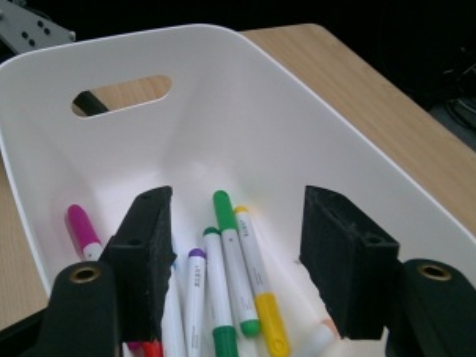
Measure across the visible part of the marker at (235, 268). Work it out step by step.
Physical span ~ 13.0 cm
Endpoints: (217, 191), (251, 335)
Apparent span = sqrt((251 - 217)**2 + (335 - 191)**2) = 148 px
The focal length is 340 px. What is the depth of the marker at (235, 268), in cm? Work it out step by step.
Distance from the camera = focal length * physical span / apparent span = 340 * 13.0 / 148 = 29.9 cm
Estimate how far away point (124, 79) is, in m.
0.26
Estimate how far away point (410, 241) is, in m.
0.20
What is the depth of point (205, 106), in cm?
31.2
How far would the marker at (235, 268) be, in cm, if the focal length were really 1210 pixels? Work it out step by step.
Distance from the camera = focal length * physical span / apparent span = 1210 * 13.0 / 148 = 106.3 cm
